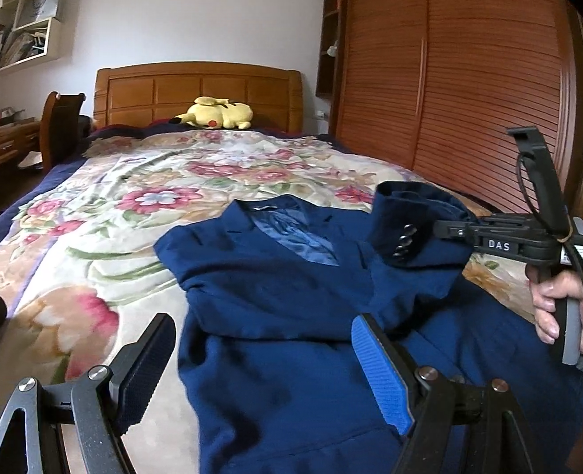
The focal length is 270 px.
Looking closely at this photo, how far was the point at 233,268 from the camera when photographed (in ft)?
1.067

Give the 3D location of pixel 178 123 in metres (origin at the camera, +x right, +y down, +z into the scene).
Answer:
(-0.605, -0.635, 1.333)

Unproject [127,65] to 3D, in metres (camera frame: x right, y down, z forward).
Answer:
(-1.033, -1.154, 1.301)

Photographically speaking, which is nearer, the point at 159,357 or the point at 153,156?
the point at 159,357

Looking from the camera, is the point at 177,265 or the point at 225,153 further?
the point at 225,153

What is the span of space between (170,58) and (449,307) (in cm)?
195.2

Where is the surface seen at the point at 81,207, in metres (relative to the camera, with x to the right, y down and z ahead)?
(-0.490, -0.076, 0.505)

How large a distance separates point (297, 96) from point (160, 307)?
1893 millimetres

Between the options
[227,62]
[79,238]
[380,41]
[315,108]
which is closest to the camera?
[79,238]

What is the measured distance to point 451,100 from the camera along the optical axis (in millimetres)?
880

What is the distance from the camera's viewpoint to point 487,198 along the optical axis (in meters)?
0.818

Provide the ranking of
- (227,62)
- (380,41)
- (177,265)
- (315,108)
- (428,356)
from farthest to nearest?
(315,108), (227,62), (380,41), (177,265), (428,356)

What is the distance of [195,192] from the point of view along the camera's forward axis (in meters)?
0.642

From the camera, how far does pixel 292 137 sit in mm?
1686

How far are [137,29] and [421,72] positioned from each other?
171.5cm

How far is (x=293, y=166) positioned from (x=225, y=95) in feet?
3.199

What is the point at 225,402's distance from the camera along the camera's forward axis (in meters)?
0.181

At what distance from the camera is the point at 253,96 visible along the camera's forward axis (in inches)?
65.93

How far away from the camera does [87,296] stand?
0.268 m

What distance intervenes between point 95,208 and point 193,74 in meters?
1.397

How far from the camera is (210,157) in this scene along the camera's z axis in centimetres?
105.8

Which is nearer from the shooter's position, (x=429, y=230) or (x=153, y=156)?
(x=429, y=230)

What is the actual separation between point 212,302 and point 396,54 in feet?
4.695
